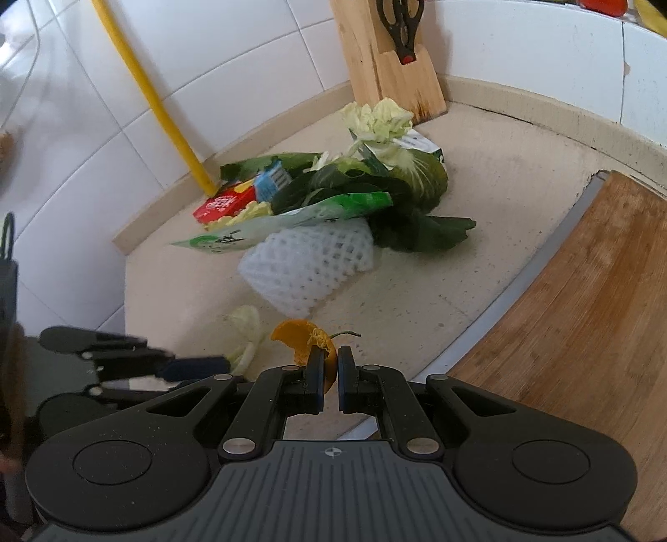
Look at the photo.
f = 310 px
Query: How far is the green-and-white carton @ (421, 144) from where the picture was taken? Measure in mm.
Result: About 255 mm.
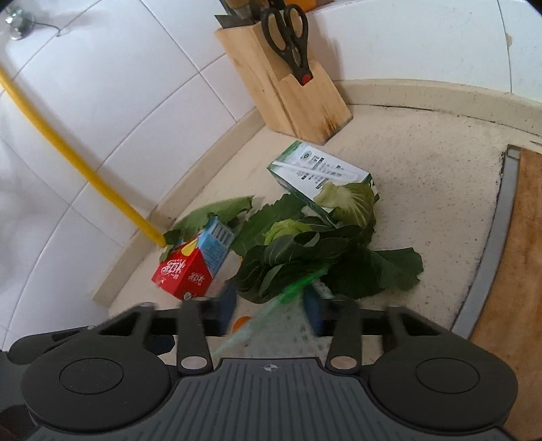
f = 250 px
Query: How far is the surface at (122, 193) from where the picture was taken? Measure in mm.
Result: About 383 mm.
